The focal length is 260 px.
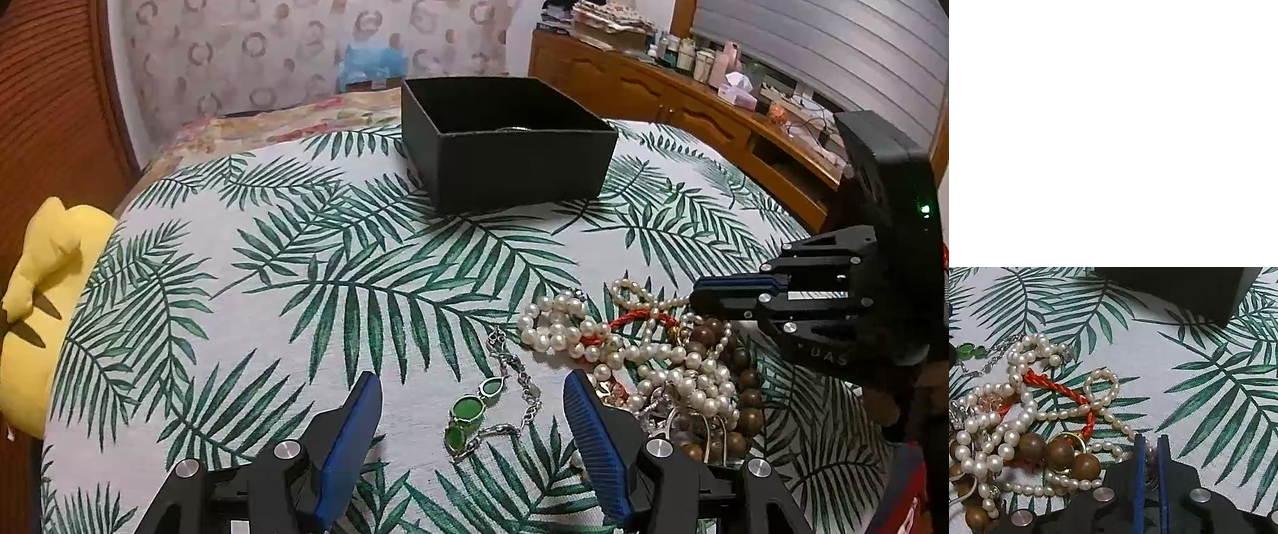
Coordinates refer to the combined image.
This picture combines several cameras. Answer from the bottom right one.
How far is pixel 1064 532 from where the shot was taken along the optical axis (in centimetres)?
6.6

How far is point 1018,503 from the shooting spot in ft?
0.396

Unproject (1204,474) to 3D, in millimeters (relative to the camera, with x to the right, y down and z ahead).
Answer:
(44, 38, 121)

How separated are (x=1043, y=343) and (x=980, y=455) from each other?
0.083 metres

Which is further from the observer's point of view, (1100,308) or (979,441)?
(1100,308)

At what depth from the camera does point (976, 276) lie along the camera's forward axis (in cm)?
24.7

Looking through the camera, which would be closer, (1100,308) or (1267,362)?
(1267,362)

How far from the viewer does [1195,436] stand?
133 mm

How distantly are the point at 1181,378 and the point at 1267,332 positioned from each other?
85 mm

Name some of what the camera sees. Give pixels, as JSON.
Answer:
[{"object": "twisted red cord", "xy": [1068, 390]}]

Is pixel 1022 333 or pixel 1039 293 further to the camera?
pixel 1039 293

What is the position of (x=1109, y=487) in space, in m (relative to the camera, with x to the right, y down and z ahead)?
(-0.002, 0.031, 0.091)

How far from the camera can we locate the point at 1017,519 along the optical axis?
71 mm

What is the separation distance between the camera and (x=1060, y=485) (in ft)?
0.399

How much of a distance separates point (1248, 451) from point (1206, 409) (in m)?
0.034

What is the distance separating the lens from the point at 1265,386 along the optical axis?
5.66 inches

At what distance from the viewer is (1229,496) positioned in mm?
113
